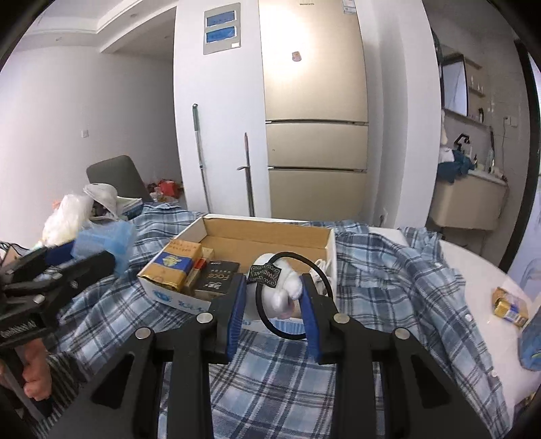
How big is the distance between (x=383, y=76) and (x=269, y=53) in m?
0.890

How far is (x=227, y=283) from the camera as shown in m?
0.246

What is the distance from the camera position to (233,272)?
0.268 m

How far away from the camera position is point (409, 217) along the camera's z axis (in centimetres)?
108.6

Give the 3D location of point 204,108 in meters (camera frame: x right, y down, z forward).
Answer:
(-0.534, -0.959, 1.443)

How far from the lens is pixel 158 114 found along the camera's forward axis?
2641 millimetres

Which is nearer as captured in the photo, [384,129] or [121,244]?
[121,244]

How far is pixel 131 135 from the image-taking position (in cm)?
228.2

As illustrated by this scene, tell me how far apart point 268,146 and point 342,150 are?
1.222 ft

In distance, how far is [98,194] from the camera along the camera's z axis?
383mm

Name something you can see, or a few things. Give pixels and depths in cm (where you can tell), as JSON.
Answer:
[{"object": "black box", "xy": [216, 277], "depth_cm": 25.7}, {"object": "gold-and-blue carton", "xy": [174, 266], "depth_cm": 24.3}, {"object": "dark tag", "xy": [265, 275], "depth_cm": 12.1}, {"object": "small packet", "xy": [510, 307]}, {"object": "blue plaid cloth", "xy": [389, 287], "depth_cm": 25.0}]

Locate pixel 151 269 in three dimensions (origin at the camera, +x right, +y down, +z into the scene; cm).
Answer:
(-15.4, 5.7, 23.6)

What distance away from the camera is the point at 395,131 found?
1.046 meters

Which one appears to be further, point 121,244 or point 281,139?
point 281,139

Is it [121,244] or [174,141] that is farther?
[174,141]

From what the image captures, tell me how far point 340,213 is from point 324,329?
1092mm

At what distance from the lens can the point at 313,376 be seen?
15.5cm

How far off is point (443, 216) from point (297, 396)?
56.71 inches
